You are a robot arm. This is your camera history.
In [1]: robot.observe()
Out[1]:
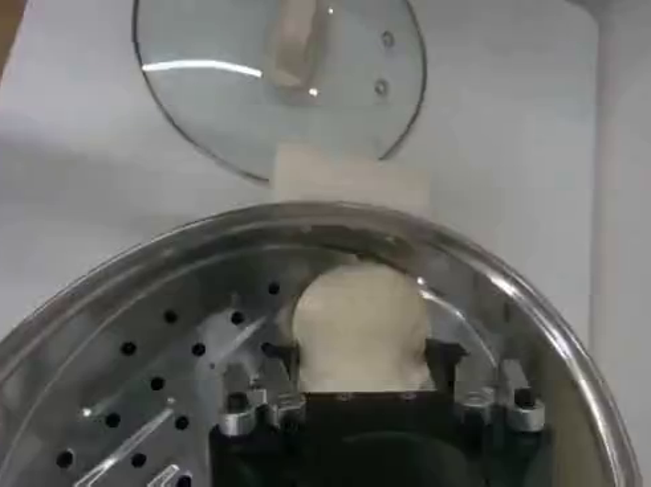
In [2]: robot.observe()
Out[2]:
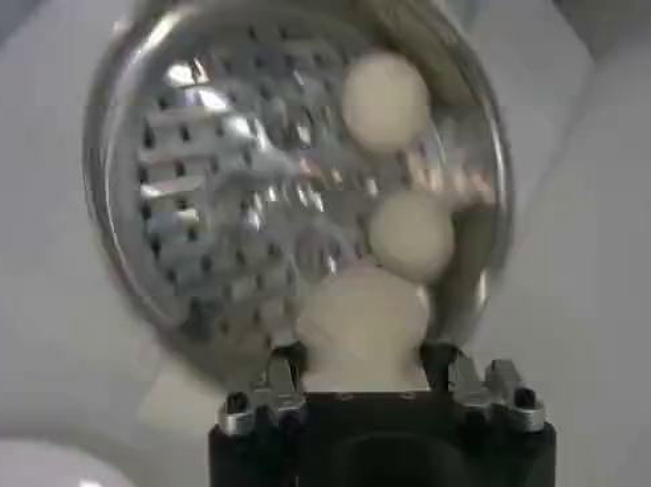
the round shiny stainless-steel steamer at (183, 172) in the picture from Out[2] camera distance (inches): 12
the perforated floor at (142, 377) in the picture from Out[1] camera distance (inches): 8
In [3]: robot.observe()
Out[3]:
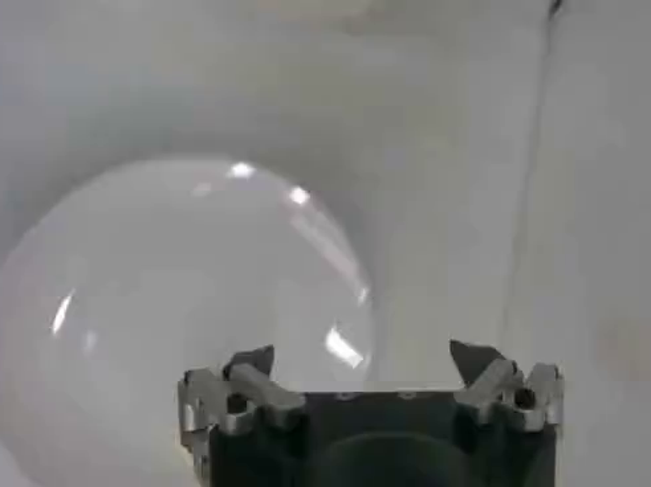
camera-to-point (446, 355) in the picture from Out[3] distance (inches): 18
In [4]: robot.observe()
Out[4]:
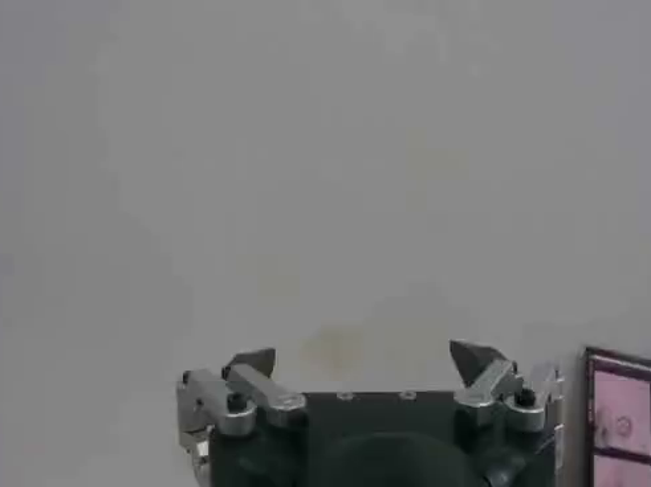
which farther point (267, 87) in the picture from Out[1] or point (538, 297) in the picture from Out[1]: point (267, 87) in the picture from Out[1]
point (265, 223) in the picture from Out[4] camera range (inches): 25
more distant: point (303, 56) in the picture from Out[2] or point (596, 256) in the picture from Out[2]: point (596, 256) in the picture from Out[2]
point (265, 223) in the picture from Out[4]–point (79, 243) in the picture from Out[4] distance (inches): 10
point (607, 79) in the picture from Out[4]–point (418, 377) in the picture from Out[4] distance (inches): 23
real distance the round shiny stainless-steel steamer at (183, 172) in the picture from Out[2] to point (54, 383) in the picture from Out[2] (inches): 10
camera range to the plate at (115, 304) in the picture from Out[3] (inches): 14
